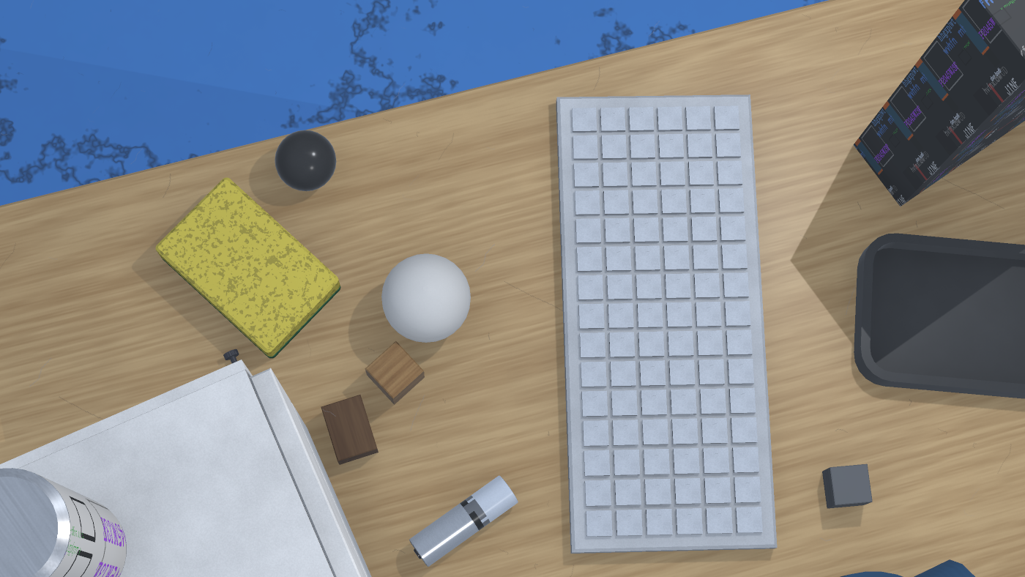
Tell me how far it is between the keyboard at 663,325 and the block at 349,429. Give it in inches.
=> About 8.4 inches apart.
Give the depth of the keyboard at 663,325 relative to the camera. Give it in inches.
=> Close to 43.1 inches.
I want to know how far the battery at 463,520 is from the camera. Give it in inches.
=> Approximately 41.5 inches.
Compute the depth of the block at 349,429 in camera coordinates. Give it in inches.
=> 42.0 inches from the camera.
